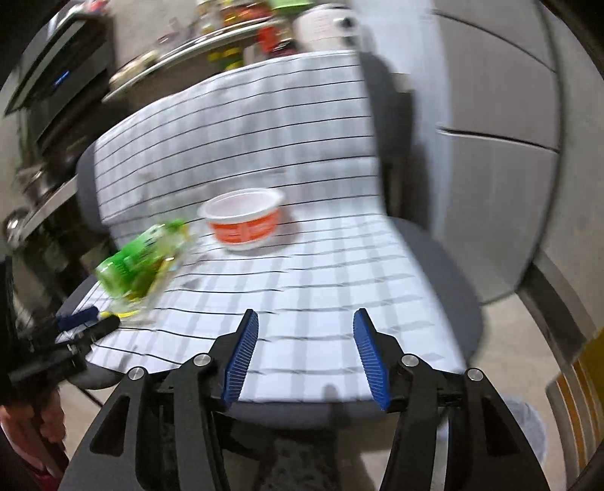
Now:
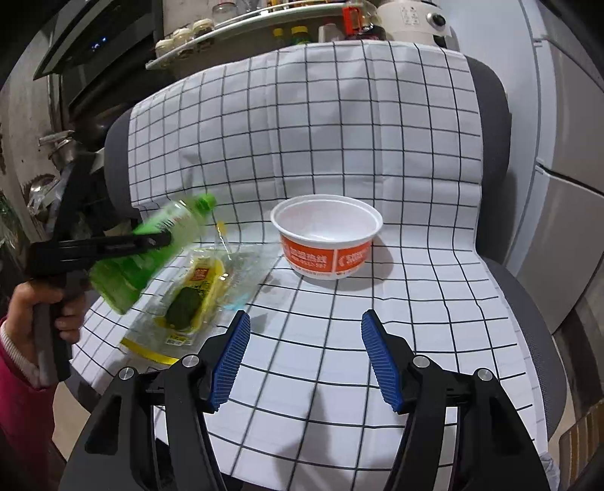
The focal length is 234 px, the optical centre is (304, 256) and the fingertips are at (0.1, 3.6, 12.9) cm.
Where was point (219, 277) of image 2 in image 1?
[166, 259]
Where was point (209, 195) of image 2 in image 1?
[161, 204]
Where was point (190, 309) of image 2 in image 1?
[148, 284]
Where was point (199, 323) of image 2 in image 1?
[152, 291]
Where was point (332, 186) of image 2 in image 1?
[250, 181]
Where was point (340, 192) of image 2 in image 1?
[256, 185]
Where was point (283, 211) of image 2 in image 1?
[212, 205]
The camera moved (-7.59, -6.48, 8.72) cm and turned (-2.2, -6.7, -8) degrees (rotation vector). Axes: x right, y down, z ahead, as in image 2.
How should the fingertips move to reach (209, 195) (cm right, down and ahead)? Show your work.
Match in image 1: (161, 204)
Lens distortion: too large to triangulate
Estimated depth ≈ 31.0 cm
Right of the camera ≈ -13.8 cm
Down from the camera ≈ -8.8 cm
Offset = (right, down, depth) − fingertips = (-13.8, -8.8, 31.0) − (0.1, 3.6, 12.9) = (-13.9, -12.4, 18.1) cm
If I closed now, would that point be between the fingertips? no
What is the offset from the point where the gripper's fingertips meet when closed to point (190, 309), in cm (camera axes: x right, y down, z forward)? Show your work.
Match in image 1: (148, 284)
Lens distortion: too large to triangulate
Estimated depth ≈ 24.6 cm
Right of the camera ≈ -13.4 cm
Down from the camera ≈ 6.2 cm
Offset = (right, down, depth) − fingertips = (-13.4, 6.2, 24.6) − (0.1, 3.6, 12.9) = (-13.5, 2.6, 11.7) cm
If I closed now, would that point be between the fingertips? no
